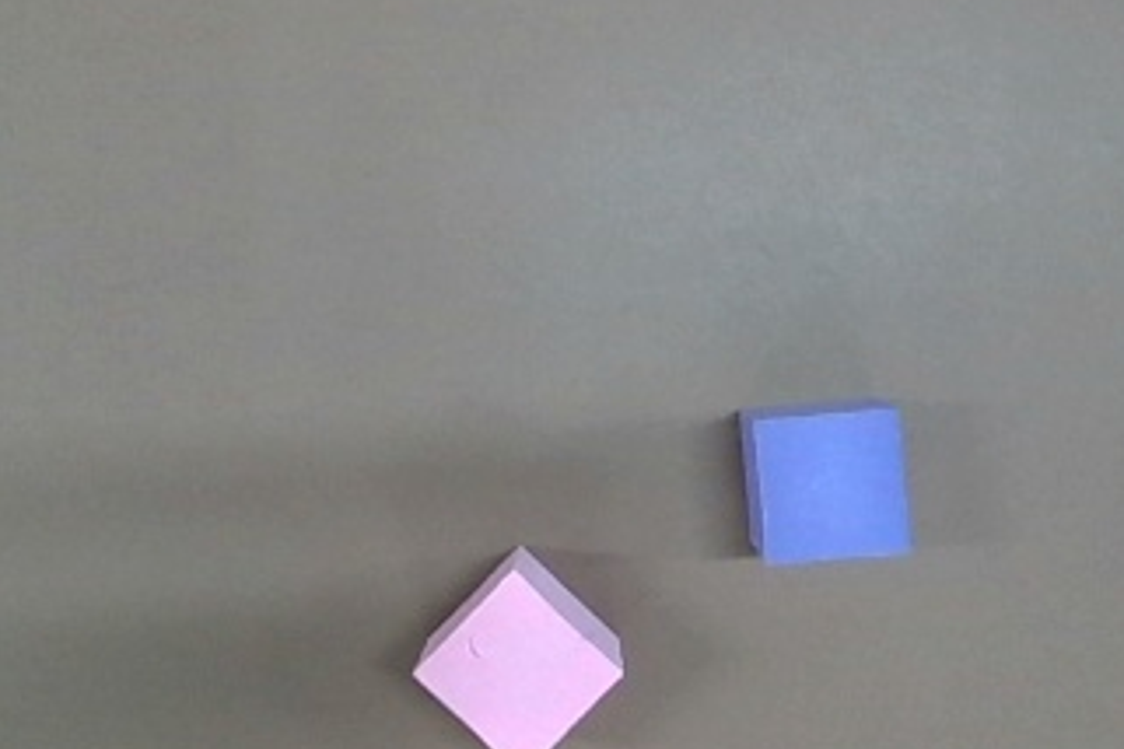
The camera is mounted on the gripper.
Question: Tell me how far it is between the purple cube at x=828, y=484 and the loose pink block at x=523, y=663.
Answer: A straight line from the purple cube to the loose pink block would be 5.6 in long.

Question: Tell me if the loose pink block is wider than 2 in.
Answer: Yes

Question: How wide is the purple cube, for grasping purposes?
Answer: The span of the purple cube from edge to edge is 2.6 in.

